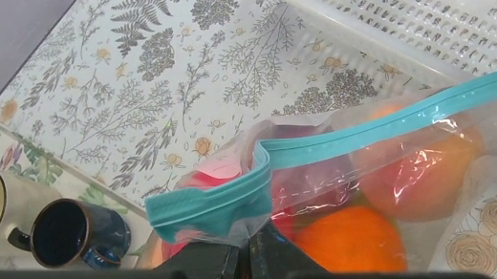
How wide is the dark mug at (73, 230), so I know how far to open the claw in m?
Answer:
Something like 0.051 m.
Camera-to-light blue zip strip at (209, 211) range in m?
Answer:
About 0.110 m.
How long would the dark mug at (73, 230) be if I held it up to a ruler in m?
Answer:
Estimated 0.093 m.
